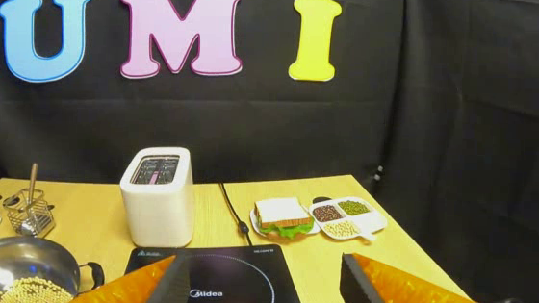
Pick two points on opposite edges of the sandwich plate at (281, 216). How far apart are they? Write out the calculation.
Actual span ≈ 12.7 cm
Opposite edges: (252, 220), (312, 216)
Span in pixels = √((312 − 252)² + (220 − 216)²) = 60 px
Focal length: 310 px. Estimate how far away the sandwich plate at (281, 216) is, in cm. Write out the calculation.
Distance from the camera = focal length × actual span ÷ span in pixels = 310 × 12.7 ÷ 60 = 65.6 cm
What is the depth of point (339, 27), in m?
1.013
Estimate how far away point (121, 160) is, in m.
0.941
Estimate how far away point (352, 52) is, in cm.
105.5
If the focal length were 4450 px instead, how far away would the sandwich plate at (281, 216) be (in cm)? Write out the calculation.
Distance from the camera = focal length × actual span ÷ span in pixels = 4450 × 12.7 ÷ 60 = 941.9 cm
